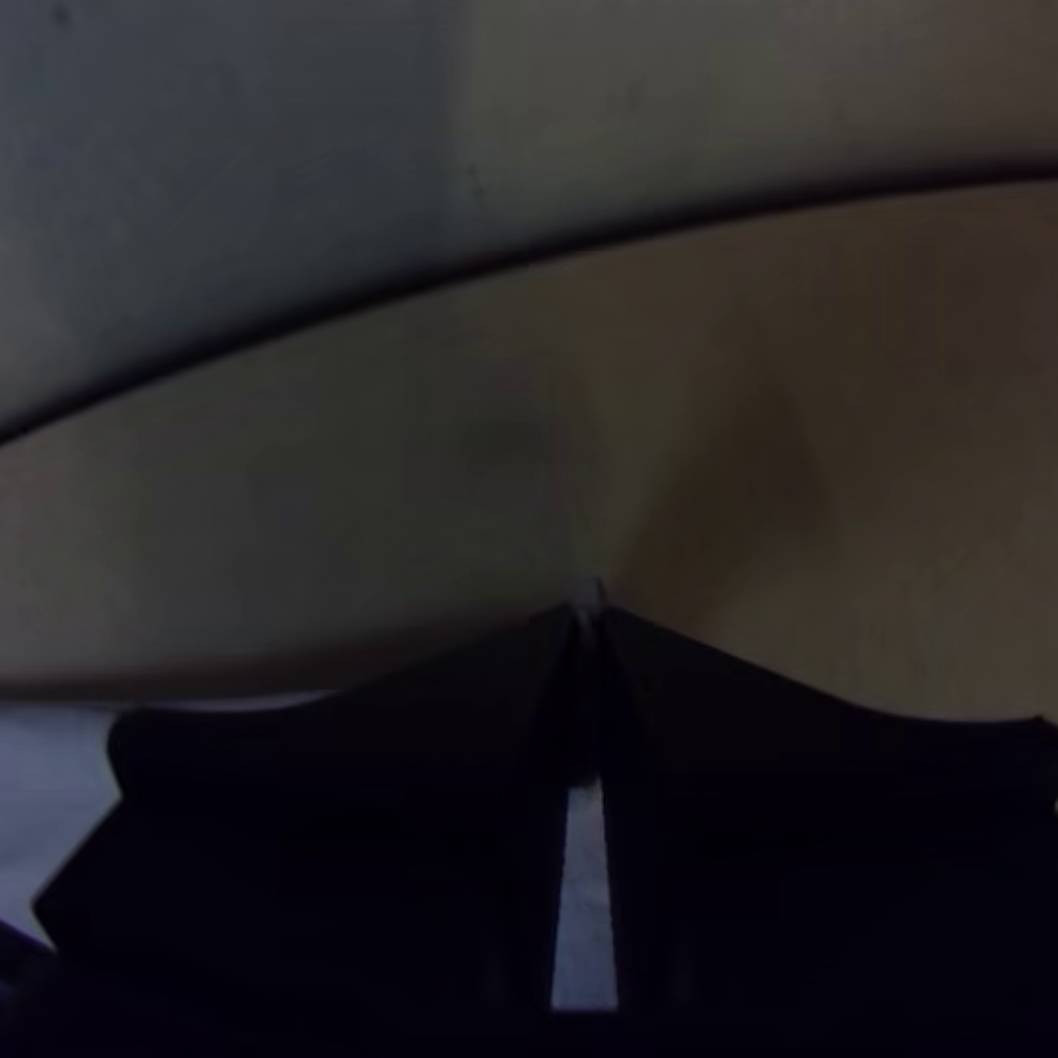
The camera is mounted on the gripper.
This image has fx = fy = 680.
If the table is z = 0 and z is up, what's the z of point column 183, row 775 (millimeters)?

85

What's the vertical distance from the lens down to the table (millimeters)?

127

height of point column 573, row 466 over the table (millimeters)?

0

